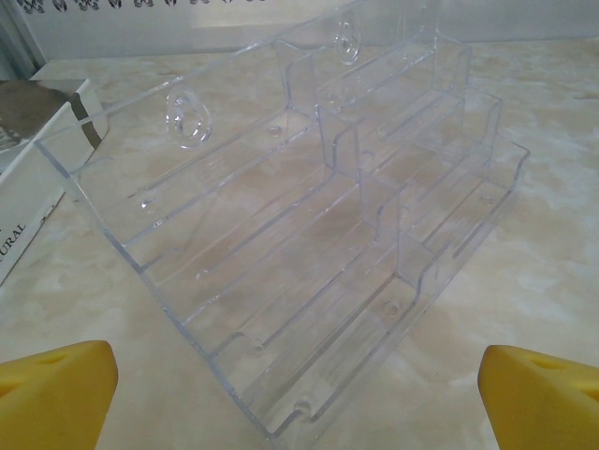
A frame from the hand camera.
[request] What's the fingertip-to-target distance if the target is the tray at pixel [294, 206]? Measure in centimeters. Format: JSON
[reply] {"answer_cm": 14.0}
